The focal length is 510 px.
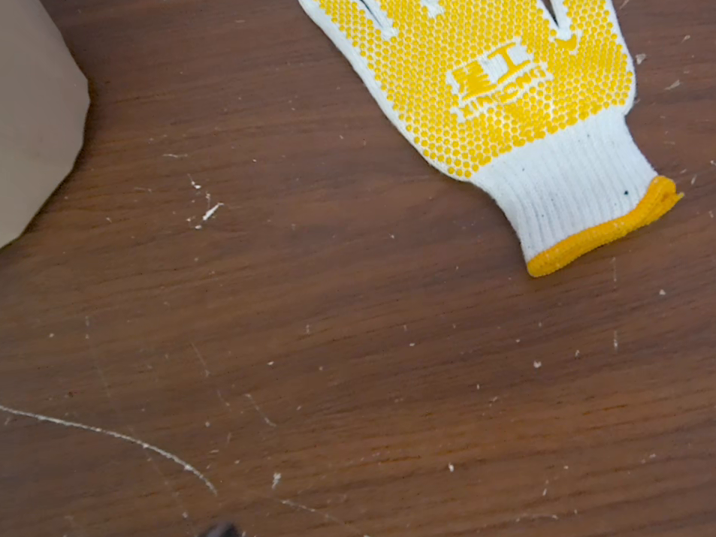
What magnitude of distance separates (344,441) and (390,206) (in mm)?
99

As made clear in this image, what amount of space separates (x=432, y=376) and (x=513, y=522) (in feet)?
0.200

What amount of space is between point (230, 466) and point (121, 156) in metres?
0.151

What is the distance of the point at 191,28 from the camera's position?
0.294 metres

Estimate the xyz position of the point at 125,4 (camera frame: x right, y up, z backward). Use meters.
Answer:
(-0.121, 0.134, -0.308)

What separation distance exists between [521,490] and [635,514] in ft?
0.145

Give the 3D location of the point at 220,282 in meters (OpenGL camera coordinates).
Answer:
(-0.057, -0.006, -0.243)

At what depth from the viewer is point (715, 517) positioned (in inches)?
6.63

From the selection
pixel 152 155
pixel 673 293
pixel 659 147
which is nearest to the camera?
pixel 673 293

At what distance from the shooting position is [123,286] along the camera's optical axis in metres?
0.253

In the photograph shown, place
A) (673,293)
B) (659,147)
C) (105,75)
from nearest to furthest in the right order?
(673,293) < (659,147) < (105,75)

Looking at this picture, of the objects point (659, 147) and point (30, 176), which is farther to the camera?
point (30, 176)

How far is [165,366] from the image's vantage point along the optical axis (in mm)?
236

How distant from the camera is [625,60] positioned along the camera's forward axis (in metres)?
0.228

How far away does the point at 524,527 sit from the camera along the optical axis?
18.4 cm

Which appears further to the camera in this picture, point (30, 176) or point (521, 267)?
point (30, 176)

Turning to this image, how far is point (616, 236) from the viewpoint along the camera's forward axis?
203mm

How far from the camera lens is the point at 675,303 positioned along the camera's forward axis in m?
0.194

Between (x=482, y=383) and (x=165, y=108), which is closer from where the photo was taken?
(x=482, y=383)

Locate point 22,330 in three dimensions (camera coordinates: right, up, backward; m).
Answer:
(-0.139, -0.025, -0.256)

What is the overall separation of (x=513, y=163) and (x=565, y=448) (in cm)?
11.7

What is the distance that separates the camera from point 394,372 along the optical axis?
213 millimetres

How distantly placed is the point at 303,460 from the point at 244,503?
0.086 feet
